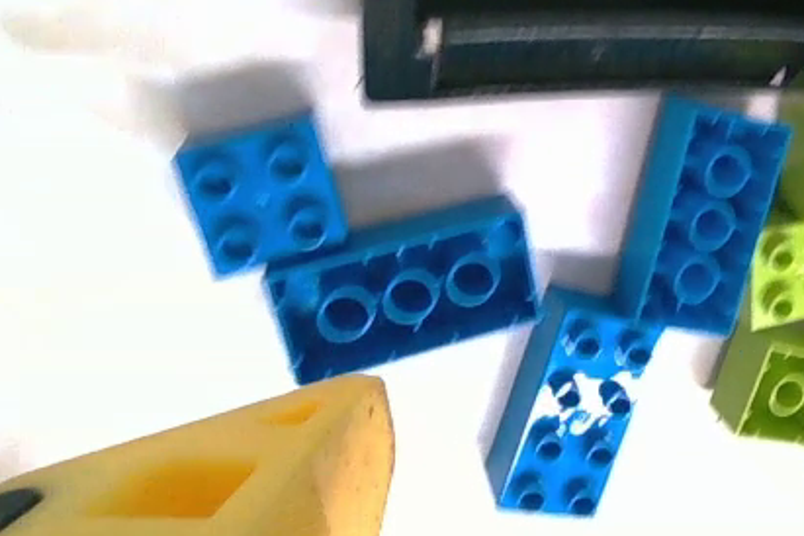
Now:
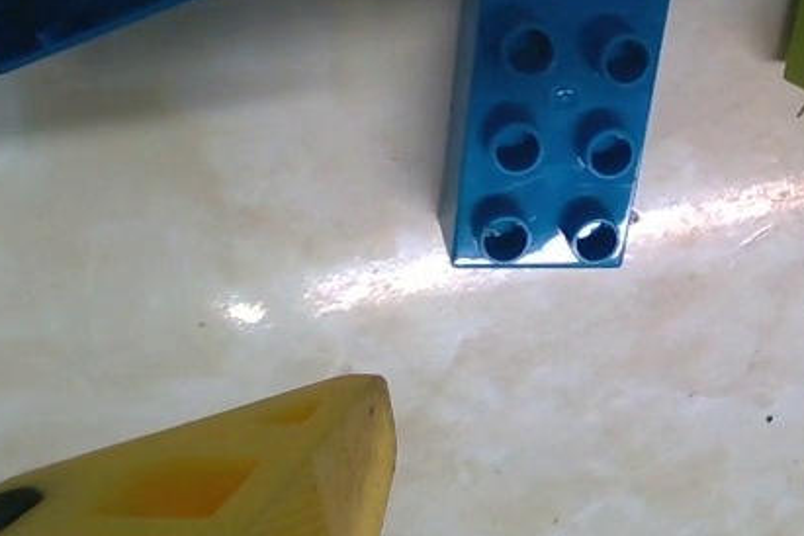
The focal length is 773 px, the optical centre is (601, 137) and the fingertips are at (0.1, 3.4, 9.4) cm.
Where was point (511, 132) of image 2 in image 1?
[549, 437]
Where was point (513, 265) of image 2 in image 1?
[532, 512]
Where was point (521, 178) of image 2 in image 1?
[547, 463]
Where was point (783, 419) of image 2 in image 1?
out of view
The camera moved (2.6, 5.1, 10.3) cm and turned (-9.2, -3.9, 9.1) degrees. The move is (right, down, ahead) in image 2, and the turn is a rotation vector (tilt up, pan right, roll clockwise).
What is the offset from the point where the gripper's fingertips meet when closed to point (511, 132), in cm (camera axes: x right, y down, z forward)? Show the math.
Same point in image 1: (549, 437)
Lens distortion: small
Without the rotation = (549, 437) rotated by (9.2, 3.9, -9.1) degrees = (639, 302)
Shift in y = 302 - 132 = 170 px
Pixels from centre = 302 - 137 = 165 px
Depth = (focal length · move down - pixels from centre · move ahead) / shift = (773 · 5.1 - 165 · 10.3) / 170 = (3942.3 - 1699.5) / 170 = 2242.8 / 170 = 13.2 cm
Right of the camera = (x - centre x) · depth / focal length = (511 - 601) · 13.2 / 773 = -1.5 cm
Down from the camera = (y - centre y) · depth / focal length = (132 - 137) · 13.2 / 773 = -0.1 cm
From the fingertips = (right, down, depth) - fingertips = (-1.5, -0.1, 13.2) - (0.1, 3.4, 9.4) = (-1.6, -3.5, 3.8) cm
Between the fingers? no
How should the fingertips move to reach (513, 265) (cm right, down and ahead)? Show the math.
Same point in image 1: (532, 512)
Lens distortion: small
Without the rotation = (532, 512) rotated by (9.2, 3.9, -9.1) degrees = (634, 370)
Shift in x = 634 - 513 = 121 px
Pixels from centre = 634 - 601 = 33 px
Depth = (focal length · move right - pixels from centre · move ahead) / shift = (773 · 2.6 - 33 · 10.3) / 121 = (2009.8 - 339.9) / 121 = 1669.9 / 121 = 13.8 cm
Right of the camera = (x - centre x) · depth / focal length = (513 - 601) · 13.8 / 773 = -1.6 cm
Down from the camera = (y - centre y) · depth / focal length = (265 - 137) · 13.8 / 773 = 2.3 cm
From the fingertips = (right, down, depth) - fingertips = (-1.6, 2.3, 13.8) - (0.1, 3.4, 9.4) = (-1.7, -1.1, 4.4) cm
Between the fingers? no
